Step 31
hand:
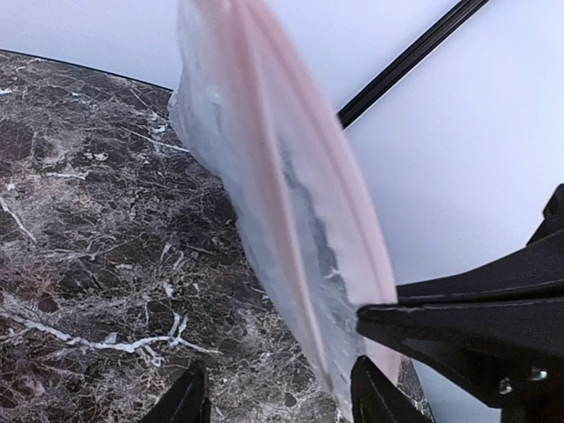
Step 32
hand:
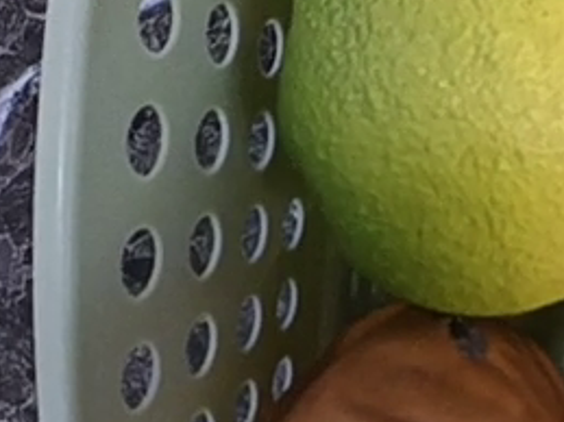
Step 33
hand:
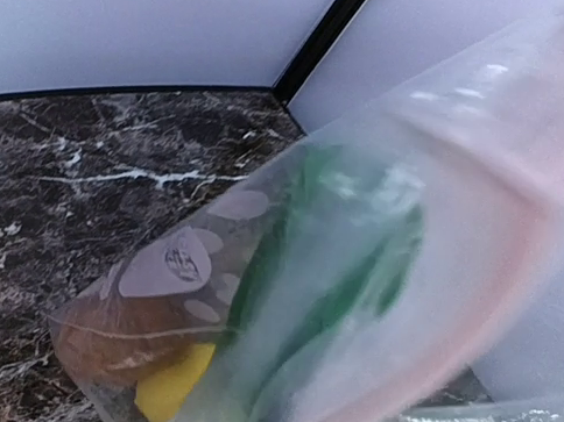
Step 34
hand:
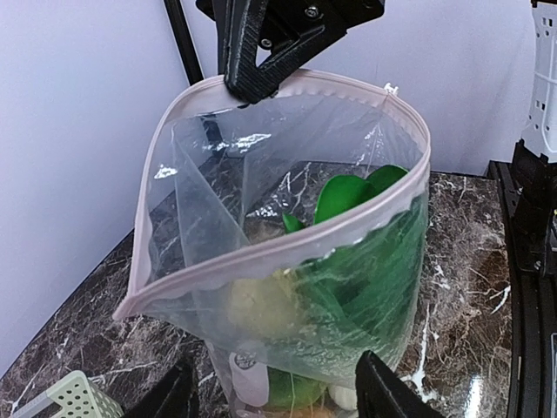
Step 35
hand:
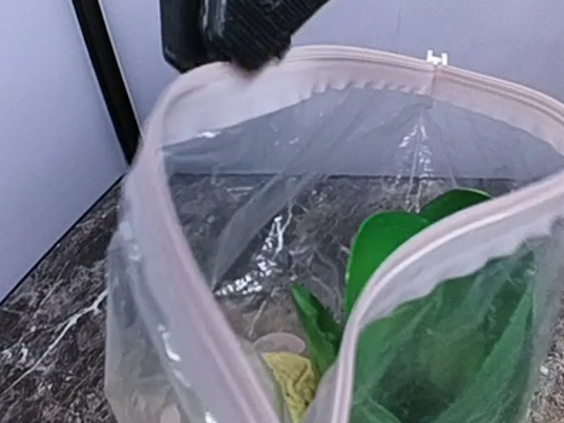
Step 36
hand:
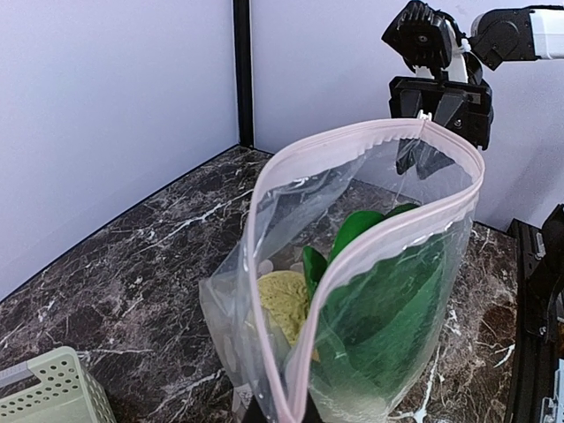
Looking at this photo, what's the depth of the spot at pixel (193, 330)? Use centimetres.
Looks like 35.4 cm.
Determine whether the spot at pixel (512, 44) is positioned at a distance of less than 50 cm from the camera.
yep
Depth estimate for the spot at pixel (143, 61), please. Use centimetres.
Approximately 50.0 cm.
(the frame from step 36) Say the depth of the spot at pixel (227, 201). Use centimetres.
Depth: 58.2 cm.
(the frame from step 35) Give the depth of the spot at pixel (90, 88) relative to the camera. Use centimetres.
73.1 cm or so.
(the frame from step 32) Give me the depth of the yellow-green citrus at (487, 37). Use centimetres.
The yellow-green citrus at (487, 37) sits about 7.3 cm away.
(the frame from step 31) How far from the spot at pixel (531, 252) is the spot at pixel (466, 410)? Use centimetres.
~58.5 cm
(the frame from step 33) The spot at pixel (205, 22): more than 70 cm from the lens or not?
nope
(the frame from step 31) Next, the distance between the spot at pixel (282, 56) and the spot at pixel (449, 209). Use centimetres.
Best guess: 54.9 cm.
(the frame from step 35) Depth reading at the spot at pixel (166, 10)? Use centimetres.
Close to 10.8 cm.
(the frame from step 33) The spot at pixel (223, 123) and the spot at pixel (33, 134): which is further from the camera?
The spot at pixel (223, 123) is the more distant one.
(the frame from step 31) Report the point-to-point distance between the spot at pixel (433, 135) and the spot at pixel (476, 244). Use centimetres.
That's roughly 23.0 cm.
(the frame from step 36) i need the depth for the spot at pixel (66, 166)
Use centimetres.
Maybe 43.7 cm.
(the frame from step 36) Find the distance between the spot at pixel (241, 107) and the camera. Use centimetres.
It's roughly 78.7 cm from the lens.
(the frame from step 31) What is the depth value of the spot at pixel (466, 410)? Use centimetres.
Somewhere near 41.5 cm.
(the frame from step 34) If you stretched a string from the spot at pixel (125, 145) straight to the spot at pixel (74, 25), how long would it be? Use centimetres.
They're about 29.6 cm apart.
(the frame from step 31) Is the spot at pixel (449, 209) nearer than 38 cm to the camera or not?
nope
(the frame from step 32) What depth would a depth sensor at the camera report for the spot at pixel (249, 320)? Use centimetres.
12.4 cm, roughly.
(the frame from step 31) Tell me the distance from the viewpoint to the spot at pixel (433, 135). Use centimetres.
That's 54.1 cm.
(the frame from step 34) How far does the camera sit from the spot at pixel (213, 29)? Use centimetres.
The spot at pixel (213, 29) sits about 65.0 cm away.
